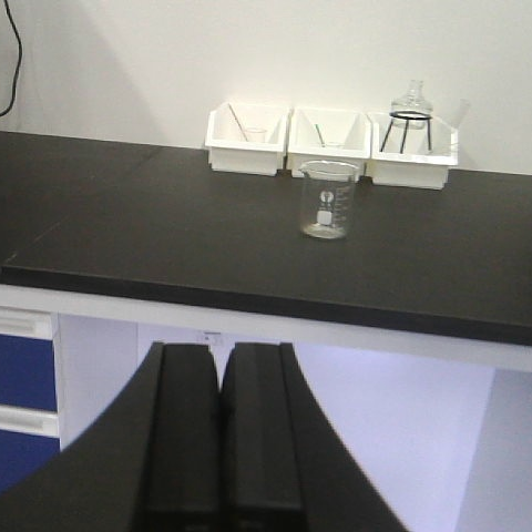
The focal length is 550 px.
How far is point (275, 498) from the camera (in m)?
0.07
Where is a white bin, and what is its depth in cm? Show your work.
Pixel: (232, 154)
Edges: (207, 135), (285, 141)
Size in pixels = √((285 - 207)² + (141 - 135)²) = 78 px
Actual size ≈ 15.4 cm
Depth = focal length · actual size / size in pixels = 550 · 15.4 / 78 = 108.6 cm
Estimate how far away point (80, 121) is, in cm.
132.2
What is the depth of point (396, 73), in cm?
120.7
